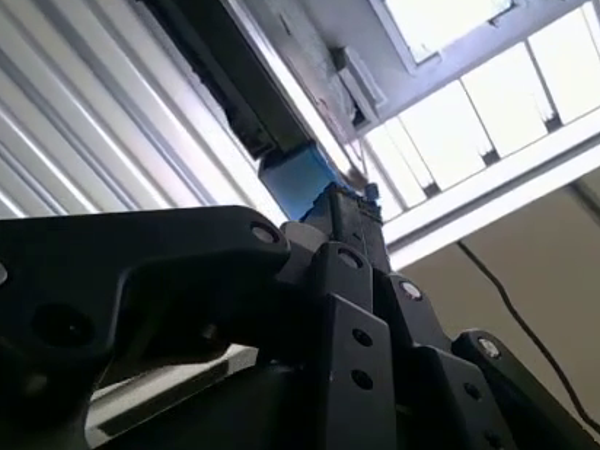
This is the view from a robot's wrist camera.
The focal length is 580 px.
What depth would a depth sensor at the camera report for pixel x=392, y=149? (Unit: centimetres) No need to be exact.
35 cm.
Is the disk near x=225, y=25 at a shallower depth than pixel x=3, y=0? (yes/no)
Yes.
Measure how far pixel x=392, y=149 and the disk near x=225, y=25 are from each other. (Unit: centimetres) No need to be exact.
20 cm.
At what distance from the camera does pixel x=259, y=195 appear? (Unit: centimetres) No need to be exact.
36 cm.
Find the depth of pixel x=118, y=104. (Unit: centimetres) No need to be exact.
34 cm.
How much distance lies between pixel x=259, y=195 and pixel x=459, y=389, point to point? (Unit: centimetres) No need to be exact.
28 cm.
